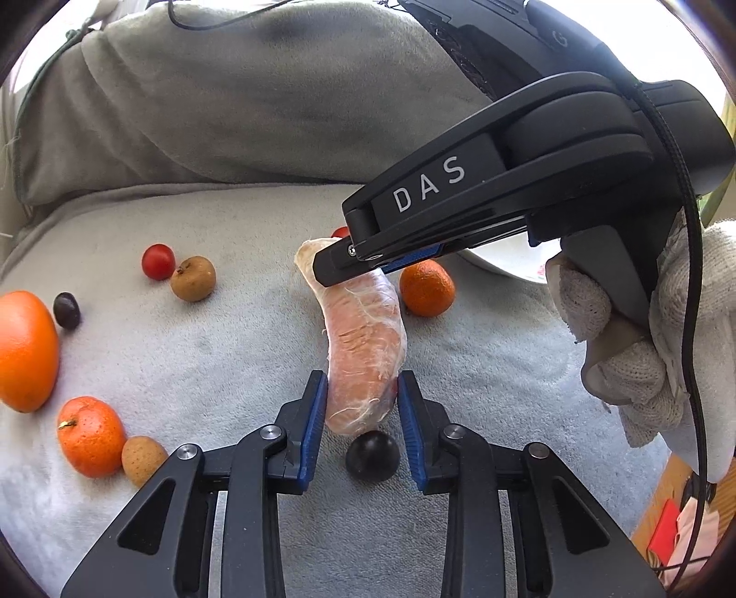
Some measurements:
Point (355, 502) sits 12 centimetres from the camera.
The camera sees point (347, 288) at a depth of 14 centimetres.
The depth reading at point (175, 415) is 13 centimetres.
